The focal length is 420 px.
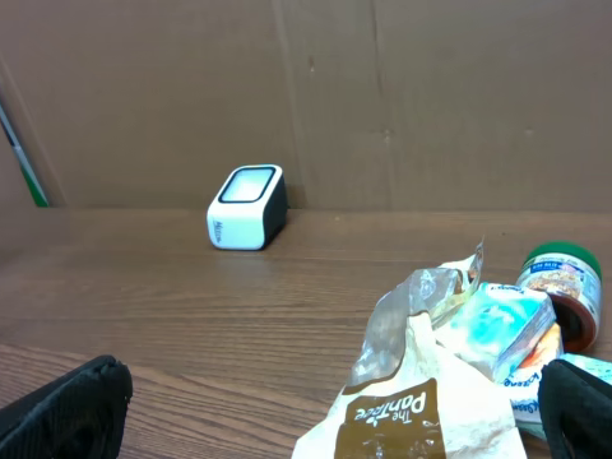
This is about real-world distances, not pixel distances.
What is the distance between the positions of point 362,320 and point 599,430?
1.118ft

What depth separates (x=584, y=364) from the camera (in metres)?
0.26

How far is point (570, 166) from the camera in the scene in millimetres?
509

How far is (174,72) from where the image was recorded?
27.80 inches

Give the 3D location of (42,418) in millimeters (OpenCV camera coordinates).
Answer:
(-42, 31, 71)

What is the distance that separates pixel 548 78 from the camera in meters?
0.48

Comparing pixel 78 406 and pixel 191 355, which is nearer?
pixel 78 406

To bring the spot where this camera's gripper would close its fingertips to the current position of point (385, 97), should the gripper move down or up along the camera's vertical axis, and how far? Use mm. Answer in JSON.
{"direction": "up", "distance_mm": 220}

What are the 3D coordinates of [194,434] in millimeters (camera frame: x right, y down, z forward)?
(-84, 155, 322)

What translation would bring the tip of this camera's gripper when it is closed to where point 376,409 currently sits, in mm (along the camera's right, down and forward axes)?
(36, 78, 159)

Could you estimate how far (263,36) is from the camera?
610 mm

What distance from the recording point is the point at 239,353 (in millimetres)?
396

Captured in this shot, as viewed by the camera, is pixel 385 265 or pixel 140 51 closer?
pixel 385 265

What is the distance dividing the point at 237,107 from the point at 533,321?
22.03 inches

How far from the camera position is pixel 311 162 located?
2.188ft

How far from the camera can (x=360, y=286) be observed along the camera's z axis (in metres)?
0.46

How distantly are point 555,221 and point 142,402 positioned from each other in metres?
0.52

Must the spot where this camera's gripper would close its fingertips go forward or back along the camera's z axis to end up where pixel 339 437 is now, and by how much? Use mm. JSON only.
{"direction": "forward", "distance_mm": 159}

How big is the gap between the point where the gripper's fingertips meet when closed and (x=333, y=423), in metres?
0.20

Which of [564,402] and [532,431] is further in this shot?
[532,431]

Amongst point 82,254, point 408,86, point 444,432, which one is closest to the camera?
point 444,432

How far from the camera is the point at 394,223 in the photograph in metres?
0.59

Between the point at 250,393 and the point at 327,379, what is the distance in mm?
64

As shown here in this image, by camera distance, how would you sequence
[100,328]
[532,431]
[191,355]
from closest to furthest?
[532,431]
[191,355]
[100,328]

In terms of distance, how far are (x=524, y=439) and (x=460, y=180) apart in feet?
1.28

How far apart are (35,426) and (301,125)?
61.0 cm

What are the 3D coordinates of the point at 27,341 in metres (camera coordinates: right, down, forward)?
(-0.306, 0.123, 0.483)
